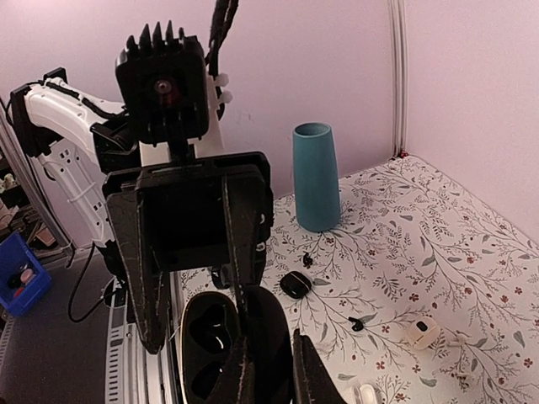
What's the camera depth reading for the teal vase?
20.7 inches
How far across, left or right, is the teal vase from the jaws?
3.3 inches to the right
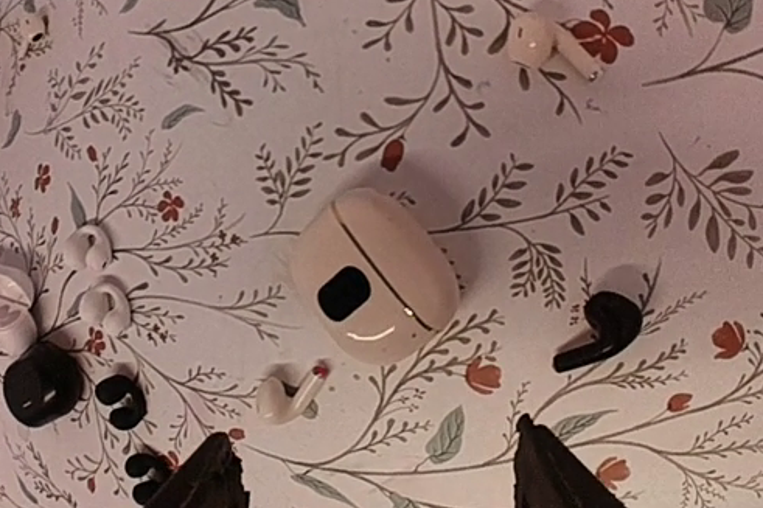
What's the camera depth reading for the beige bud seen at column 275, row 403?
7.0 inches
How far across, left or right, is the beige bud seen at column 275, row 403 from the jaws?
1.4 inches to the left
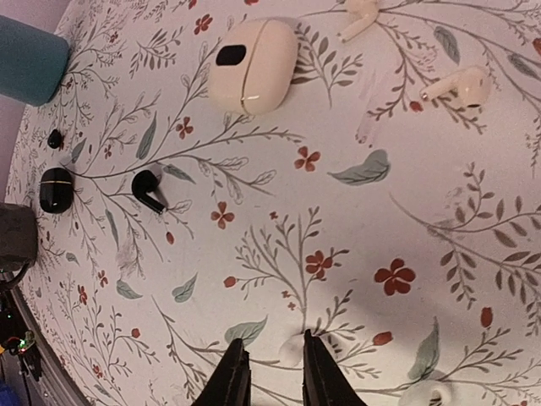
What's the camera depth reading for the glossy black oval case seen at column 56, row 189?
8.5 inches
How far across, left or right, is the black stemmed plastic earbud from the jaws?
3.1 inches to the left
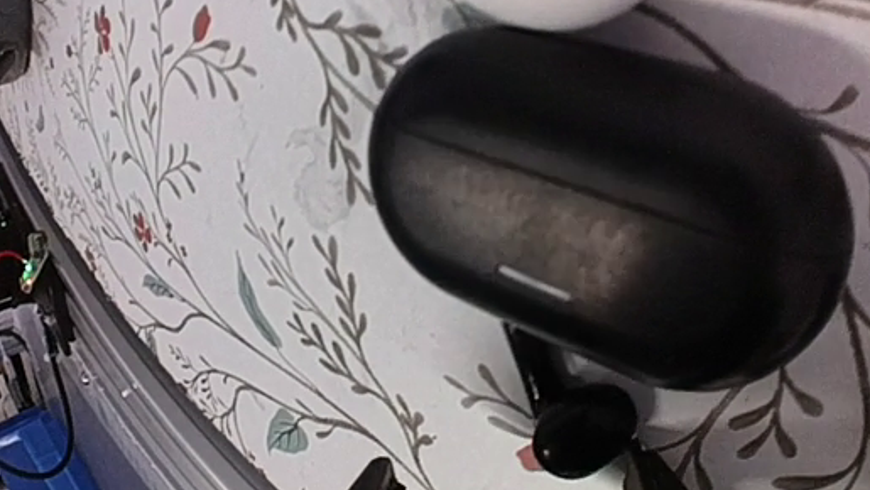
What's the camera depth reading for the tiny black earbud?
3.5 inches
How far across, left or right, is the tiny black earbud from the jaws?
0.4 inches to the right
